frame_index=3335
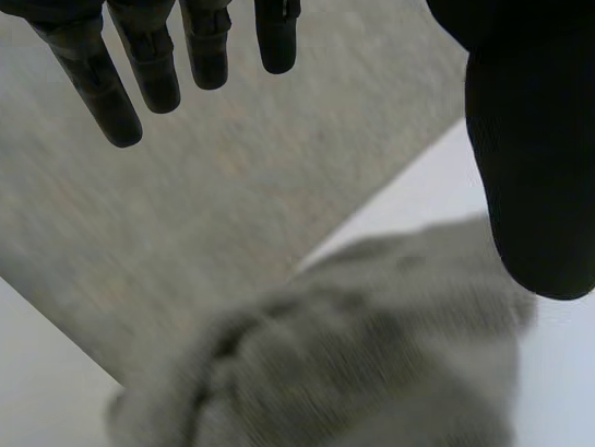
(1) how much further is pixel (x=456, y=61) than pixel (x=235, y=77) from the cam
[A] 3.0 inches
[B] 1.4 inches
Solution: [A] 3.0 inches
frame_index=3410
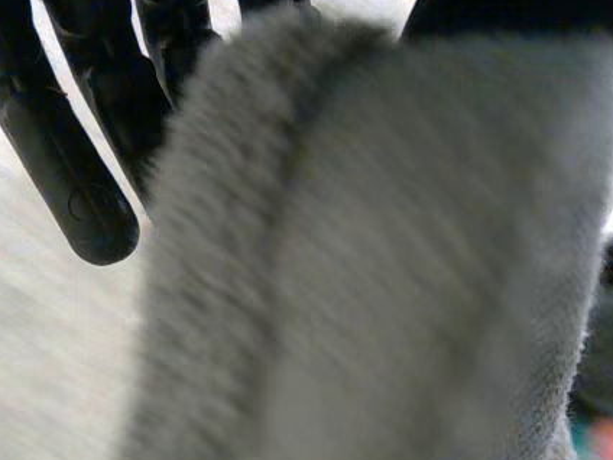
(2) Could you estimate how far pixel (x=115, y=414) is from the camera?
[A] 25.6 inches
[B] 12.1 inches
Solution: [A] 25.6 inches
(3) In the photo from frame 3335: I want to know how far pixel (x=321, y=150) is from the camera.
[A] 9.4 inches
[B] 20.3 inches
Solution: [B] 20.3 inches
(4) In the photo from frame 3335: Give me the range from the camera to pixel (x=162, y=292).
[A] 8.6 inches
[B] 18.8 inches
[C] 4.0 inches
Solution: [B] 18.8 inches
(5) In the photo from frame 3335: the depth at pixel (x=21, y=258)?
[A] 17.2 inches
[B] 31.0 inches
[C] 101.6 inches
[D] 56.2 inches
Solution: [A] 17.2 inches
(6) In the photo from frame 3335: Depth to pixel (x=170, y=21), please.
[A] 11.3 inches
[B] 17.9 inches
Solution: [B] 17.9 inches
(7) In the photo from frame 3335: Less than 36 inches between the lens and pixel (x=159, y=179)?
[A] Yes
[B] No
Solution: [A] Yes
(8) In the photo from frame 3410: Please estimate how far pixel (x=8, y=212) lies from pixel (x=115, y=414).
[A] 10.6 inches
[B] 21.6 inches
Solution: [A] 10.6 inches
